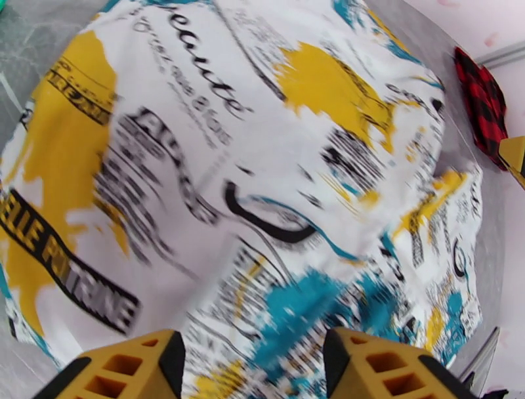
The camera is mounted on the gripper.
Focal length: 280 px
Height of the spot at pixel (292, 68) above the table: 0 inches
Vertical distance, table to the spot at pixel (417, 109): 1 inch
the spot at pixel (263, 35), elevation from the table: 0 inches
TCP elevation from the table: 3 inches
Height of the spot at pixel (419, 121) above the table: 1 inch
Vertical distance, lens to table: 7 inches
